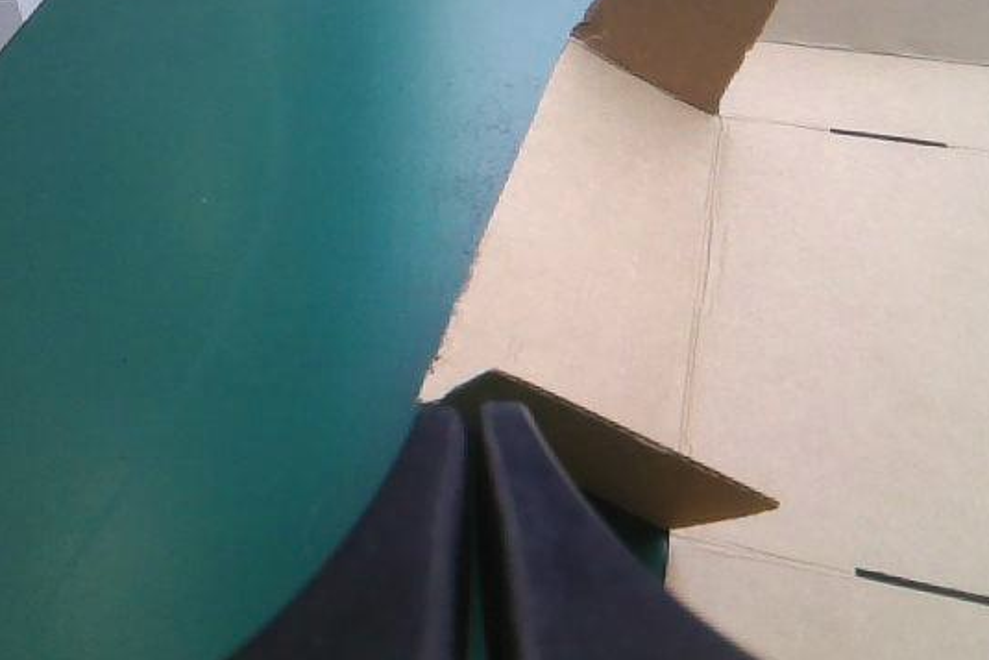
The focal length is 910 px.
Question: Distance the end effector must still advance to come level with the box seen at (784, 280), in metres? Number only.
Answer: 0.285

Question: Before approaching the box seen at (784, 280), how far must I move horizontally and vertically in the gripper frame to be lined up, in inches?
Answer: right 5.9; down 3.8

